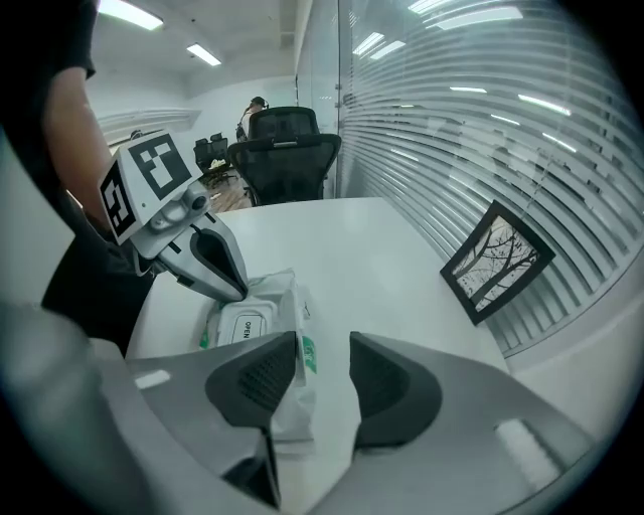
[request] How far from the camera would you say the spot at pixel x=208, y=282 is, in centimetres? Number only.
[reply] 13.9
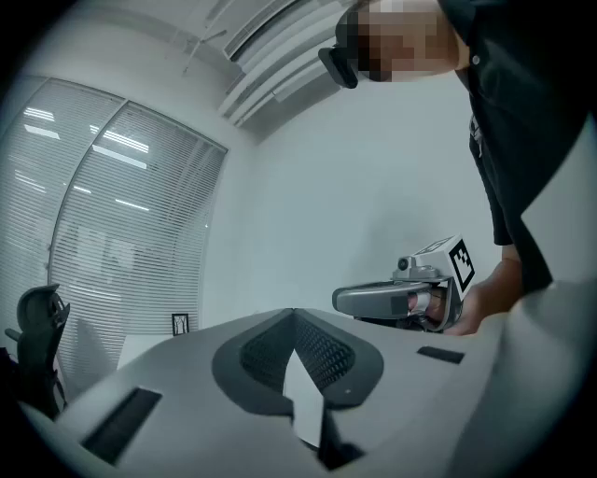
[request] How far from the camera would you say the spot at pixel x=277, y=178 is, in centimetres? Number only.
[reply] 112.8
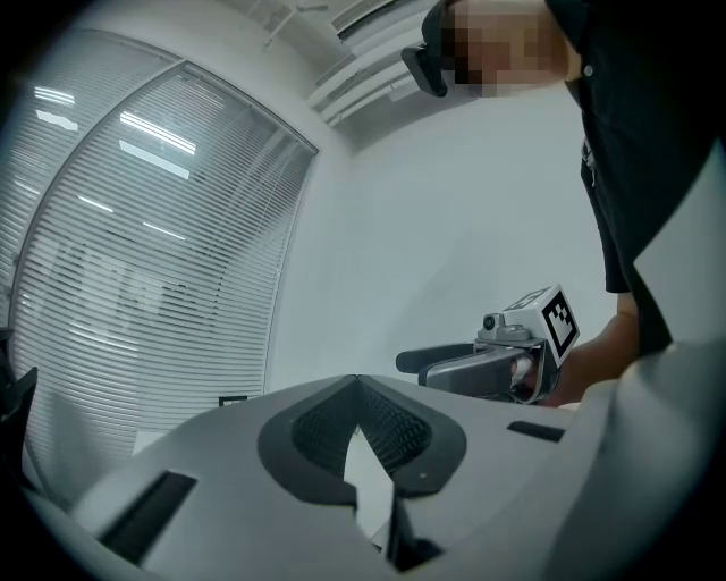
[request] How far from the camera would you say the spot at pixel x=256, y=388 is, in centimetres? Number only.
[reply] 63.6
